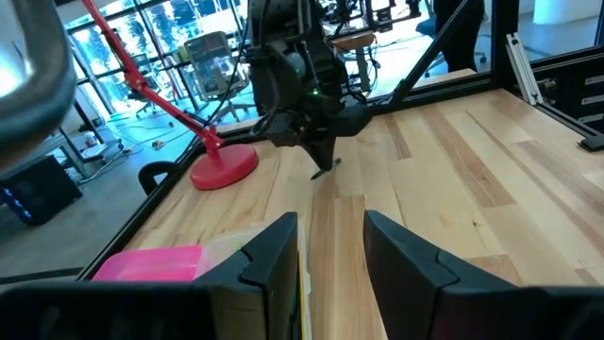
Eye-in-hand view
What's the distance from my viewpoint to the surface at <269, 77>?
The estimated depth of the surface at <269, 77> from the camera is 373 mm.
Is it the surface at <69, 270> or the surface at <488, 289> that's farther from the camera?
Of the pair the surface at <69, 270> and the surface at <488, 289>, the one farther out is the surface at <69, 270>.
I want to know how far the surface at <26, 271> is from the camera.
Along the camera's viewing axis, the surface at <26, 271> is 2169 mm out.
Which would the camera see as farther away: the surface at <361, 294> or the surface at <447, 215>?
In this photo, of the surface at <361, 294> and the surface at <447, 215>, the more distant one is the surface at <447, 215>.
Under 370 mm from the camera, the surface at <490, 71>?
no
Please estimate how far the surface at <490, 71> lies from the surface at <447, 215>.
The distance of the surface at <490, 71> from the surface at <447, 215> is about 454 mm.
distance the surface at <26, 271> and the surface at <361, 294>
Between the surface at <26, 271> and the surface at <361, 294>, the distance is 2822 mm.
